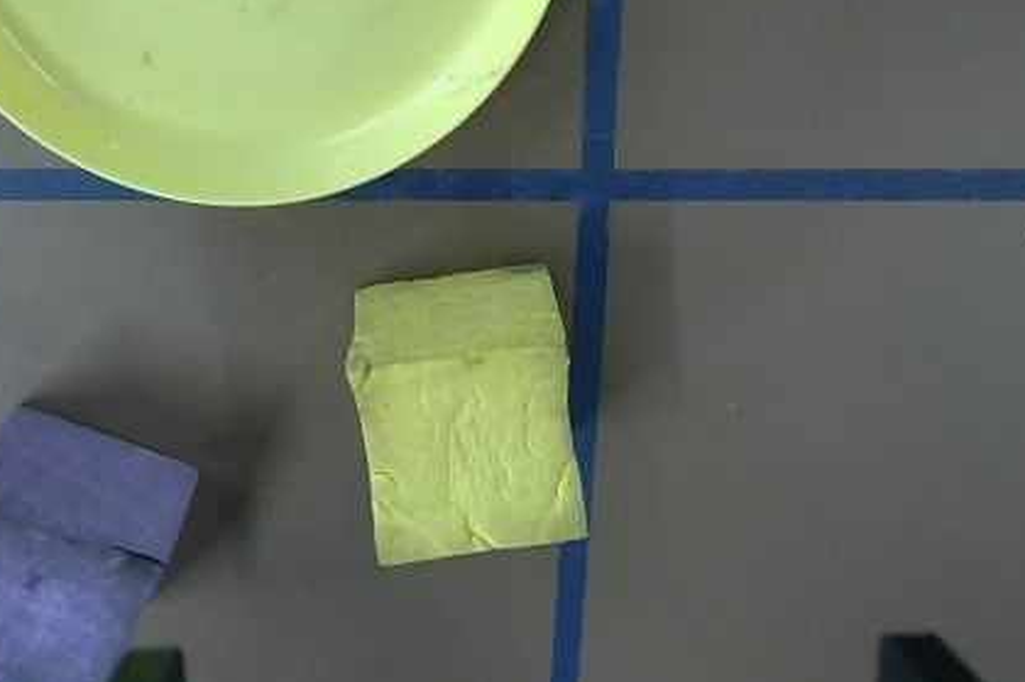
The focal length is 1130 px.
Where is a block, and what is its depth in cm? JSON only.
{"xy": [458, 363], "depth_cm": 29.7}
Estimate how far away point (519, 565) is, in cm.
38.7
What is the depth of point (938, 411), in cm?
37.1
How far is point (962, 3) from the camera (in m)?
0.33
